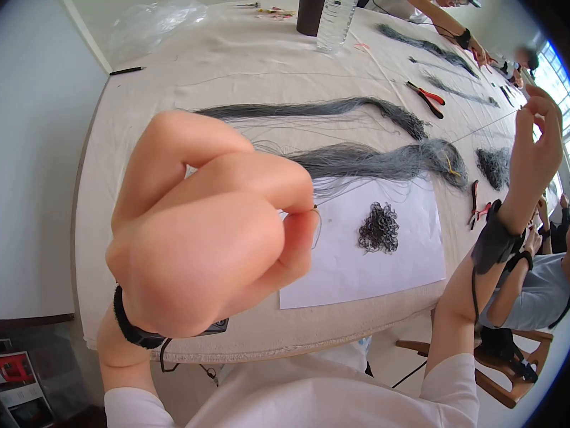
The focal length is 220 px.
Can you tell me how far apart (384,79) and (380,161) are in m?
0.247

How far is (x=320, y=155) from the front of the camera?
1.059 ft

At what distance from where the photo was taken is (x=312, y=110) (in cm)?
34.8

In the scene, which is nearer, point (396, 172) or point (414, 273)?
point (414, 273)

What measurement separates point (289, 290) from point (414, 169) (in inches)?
11.83

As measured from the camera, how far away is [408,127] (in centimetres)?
36.3

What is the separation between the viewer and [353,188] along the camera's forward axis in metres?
0.319

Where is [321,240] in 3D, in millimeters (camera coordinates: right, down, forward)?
(50, 36, 297)

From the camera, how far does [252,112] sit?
338mm

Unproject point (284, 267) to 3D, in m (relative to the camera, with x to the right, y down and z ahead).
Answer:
(0.000, 0.023, 0.093)

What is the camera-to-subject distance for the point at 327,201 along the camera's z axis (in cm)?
30.9

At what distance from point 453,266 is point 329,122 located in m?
0.351

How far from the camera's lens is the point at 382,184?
32.8 cm

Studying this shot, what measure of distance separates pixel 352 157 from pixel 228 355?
13.61 inches

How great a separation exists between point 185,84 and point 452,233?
59.1 cm

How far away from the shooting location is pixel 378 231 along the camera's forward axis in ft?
0.986

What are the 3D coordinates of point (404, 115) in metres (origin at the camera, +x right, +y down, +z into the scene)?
(0.254, -0.203, 0.371)

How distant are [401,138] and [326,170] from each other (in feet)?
0.622

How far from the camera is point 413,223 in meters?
0.319
